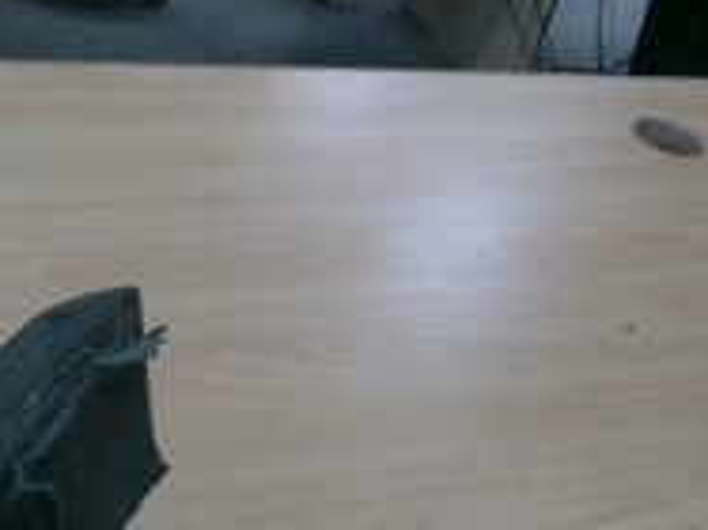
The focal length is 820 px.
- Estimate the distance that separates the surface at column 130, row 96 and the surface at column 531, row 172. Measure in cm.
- 22.7 cm
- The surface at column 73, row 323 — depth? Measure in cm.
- 8.7 cm
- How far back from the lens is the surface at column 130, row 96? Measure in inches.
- 17.8 in
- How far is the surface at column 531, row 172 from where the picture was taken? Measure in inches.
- 18.5 in
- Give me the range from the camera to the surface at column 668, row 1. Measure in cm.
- 150.3 cm
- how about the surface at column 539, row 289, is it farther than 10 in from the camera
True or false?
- true
